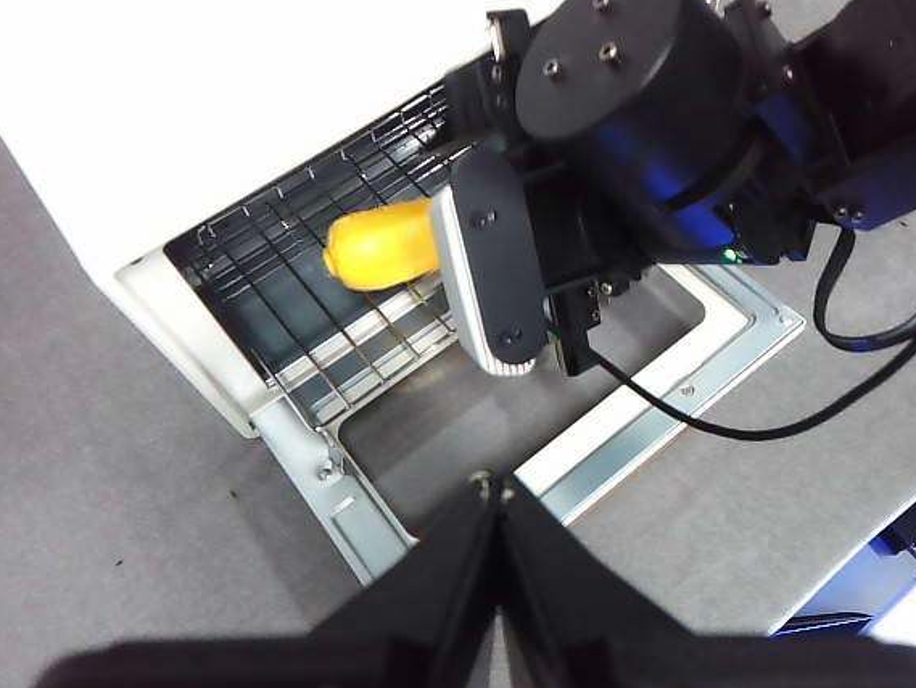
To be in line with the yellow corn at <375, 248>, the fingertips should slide 0.06 meters to the left.
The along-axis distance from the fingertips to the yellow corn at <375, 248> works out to 0.24 meters.
